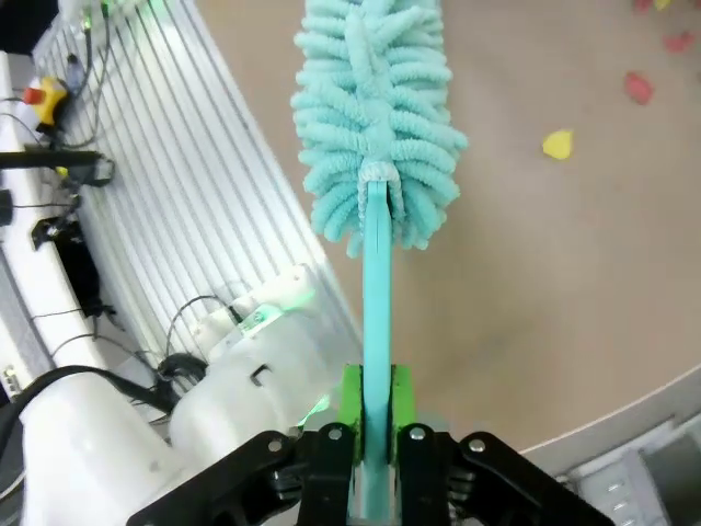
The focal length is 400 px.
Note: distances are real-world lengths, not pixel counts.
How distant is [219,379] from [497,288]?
0.303 metres

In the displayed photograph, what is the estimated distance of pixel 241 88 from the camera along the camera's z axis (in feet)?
1.248

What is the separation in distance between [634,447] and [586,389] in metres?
1.241

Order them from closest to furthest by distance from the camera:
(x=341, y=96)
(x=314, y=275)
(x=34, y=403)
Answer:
(x=341, y=96), (x=34, y=403), (x=314, y=275)

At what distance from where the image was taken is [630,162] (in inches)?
11.48

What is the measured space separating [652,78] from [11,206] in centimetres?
105.0

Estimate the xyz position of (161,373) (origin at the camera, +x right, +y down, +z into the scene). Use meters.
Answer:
(-0.349, 0.190, 0.667)

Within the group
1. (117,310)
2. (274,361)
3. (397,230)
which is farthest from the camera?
(117,310)

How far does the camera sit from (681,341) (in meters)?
0.305

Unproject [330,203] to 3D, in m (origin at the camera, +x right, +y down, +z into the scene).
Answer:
(-0.007, -0.024, 0.140)

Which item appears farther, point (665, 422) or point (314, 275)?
point (665, 422)

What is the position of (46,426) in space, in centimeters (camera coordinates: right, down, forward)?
(-24.3, 12.5, 23.4)

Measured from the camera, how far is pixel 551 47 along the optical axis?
289 millimetres

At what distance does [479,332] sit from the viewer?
369 millimetres

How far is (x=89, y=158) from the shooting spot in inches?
19.24

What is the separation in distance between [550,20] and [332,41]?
0.290 meters

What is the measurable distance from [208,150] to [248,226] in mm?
137

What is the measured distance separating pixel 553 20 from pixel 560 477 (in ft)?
5.028

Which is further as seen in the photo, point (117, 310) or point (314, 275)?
point (117, 310)

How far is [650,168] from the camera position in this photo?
28.6cm

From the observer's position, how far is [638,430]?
43.69 inches

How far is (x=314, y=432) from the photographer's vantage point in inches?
4.29

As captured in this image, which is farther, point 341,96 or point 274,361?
point 274,361
